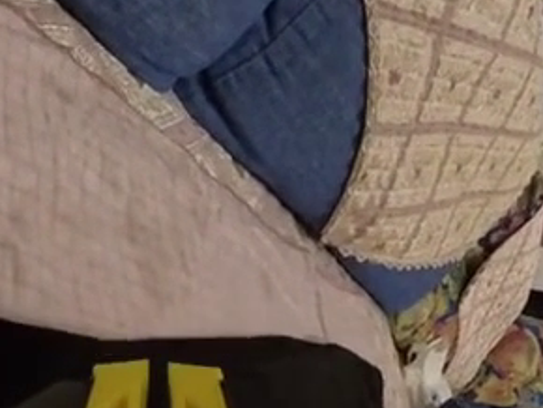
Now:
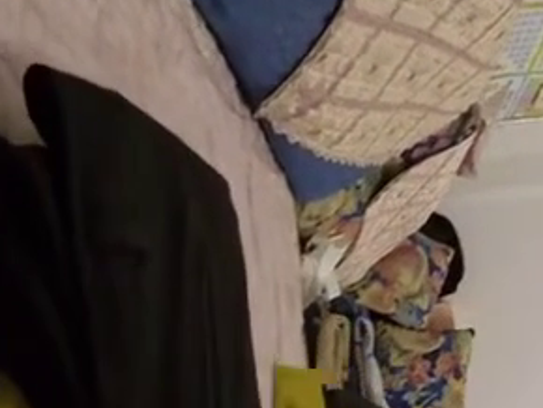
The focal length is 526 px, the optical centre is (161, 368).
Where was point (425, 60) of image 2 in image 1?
[467, 149]
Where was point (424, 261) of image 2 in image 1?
[535, 343]
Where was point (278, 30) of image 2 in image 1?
[314, 164]
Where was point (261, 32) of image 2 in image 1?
[300, 169]
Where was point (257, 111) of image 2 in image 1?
[321, 240]
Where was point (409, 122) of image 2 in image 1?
[473, 211]
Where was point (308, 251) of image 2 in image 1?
[409, 361]
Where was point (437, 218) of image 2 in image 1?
[538, 296]
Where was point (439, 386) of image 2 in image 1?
out of view
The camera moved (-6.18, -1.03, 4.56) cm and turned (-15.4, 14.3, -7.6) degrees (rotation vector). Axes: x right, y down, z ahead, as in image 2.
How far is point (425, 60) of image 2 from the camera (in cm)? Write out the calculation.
Match in image 1: (467, 149)
Lens distortion: too large to triangulate
Depth by eye ≈ 87.4 cm
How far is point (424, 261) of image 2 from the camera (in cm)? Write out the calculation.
Match in image 1: (535, 343)
Lens distortion: too large to triangulate
Depth by eye ≈ 259.3 cm
